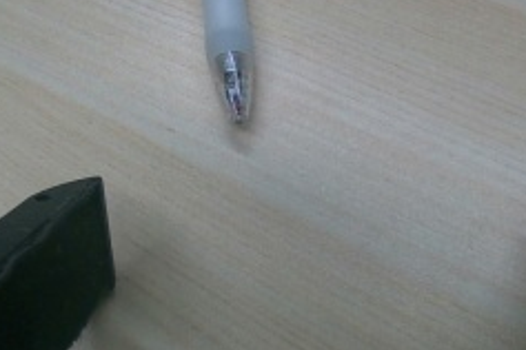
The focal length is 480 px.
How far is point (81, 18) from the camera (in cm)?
13.1
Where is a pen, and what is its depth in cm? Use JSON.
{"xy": [223, 3], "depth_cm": 12.2}
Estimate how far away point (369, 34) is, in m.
0.13
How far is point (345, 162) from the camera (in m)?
0.11
